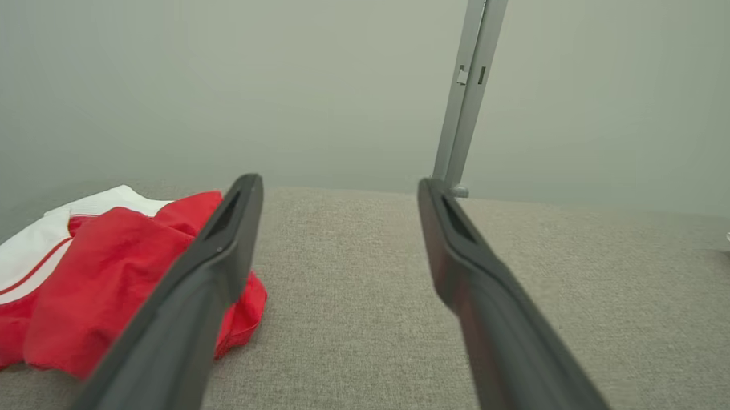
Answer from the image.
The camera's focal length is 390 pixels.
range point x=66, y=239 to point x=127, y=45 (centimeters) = 40.9
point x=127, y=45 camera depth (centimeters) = 53.2
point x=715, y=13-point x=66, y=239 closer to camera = point x=66, y=239
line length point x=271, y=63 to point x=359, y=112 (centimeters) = 18.2
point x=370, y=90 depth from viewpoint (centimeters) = 68.5
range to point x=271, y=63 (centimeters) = 61.2
